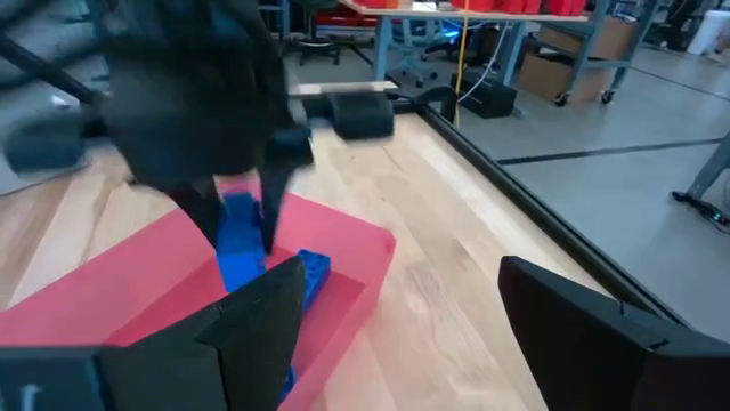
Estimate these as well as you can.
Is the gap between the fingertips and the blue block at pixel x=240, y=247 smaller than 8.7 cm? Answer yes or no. No.
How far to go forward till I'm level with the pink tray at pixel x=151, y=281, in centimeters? 17.1 cm.
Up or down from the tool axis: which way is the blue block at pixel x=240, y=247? Down.
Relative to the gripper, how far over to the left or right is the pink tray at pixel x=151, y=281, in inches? 7.6 in left.
